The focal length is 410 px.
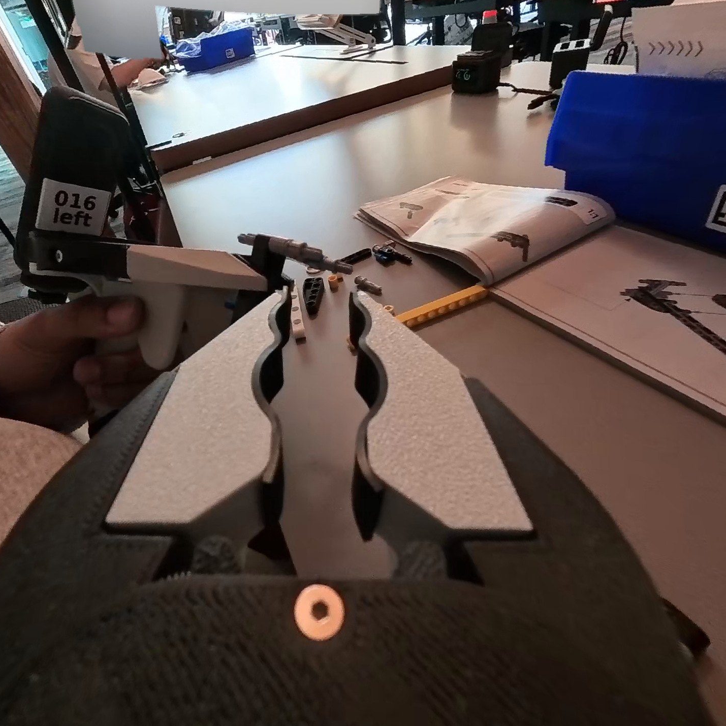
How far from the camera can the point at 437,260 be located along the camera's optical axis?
13.05 inches

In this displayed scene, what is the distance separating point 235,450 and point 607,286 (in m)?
0.28

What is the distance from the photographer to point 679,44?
0.818 ft

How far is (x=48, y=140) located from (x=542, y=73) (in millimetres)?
819

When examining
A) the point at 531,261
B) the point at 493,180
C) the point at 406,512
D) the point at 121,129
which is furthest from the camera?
the point at 493,180

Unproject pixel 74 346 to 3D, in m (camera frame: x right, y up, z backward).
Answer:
(-0.157, 0.009, -0.208)

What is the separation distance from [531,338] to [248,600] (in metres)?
0.24

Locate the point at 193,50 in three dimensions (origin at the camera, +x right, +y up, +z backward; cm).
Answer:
(-69.9, 129.3, -151.7)

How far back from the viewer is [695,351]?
0.23m

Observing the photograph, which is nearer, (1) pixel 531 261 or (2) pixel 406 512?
(2) pixel 406 512

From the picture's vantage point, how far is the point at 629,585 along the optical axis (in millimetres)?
63

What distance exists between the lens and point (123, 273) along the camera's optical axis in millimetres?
168

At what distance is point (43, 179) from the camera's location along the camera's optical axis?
0.672 ft

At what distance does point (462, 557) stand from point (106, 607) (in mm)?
49

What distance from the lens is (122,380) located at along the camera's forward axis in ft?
0.71

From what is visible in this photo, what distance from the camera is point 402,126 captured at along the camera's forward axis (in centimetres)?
61.8

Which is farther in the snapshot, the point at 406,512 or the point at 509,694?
the point at 406,512

